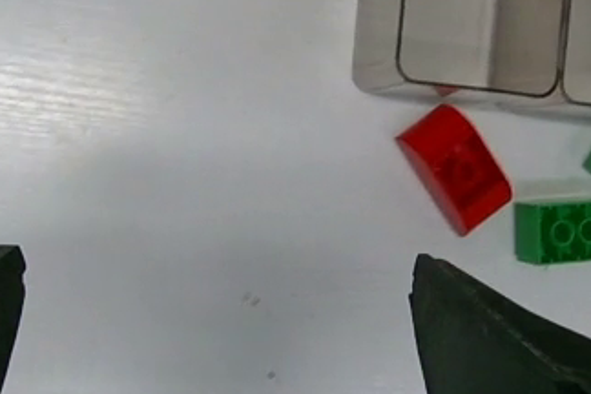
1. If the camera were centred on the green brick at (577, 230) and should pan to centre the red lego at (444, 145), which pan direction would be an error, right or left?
right
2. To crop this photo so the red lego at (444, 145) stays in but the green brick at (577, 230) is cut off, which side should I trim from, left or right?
right
